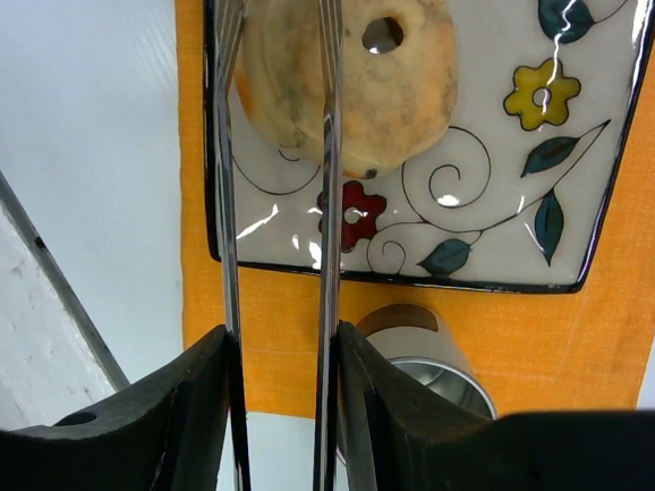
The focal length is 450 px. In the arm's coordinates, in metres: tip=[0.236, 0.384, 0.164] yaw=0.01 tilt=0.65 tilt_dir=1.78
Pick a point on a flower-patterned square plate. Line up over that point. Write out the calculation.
Flower-patterned square plate: pixel (525, 212)
Where the gripper would land: (320, 259)
Offset right in the image ≈ 0.109 m
Offset up in the image ≈ 0.028 m
Image right, in the arm's axes = (cos(yaw), sin(yaw)) = (cos(0.01), sin(0.01)) = (1.000, 0.010)
Image up, in the arm's axes = (-sin(yaw), cos(yaw)) = (-0.010, 1.000)
Move = offset right × image right + offset up × image up = 0.109 × (1.000, 0.010) + 0.028 × (-0.010, 1.000) = (0.109, 0.029) m
New position = tip + move = (0.236, 0.384) + (0.109, 0.029) = (0.345, 0.413) m
Length of the move = √(0.109² + 0.029²) = 0.113 m
Lined up before the move (within 0.02 m)? 0.113 ≥ 0.02, so no
